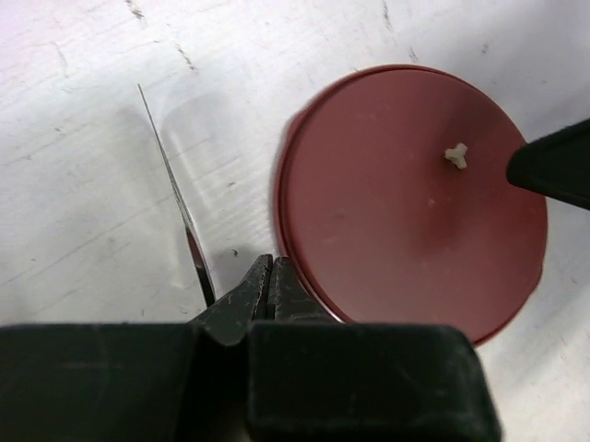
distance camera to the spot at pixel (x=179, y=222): 16 centimetres
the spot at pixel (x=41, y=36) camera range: 15 centimetres
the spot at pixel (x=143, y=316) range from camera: 15 centimetres
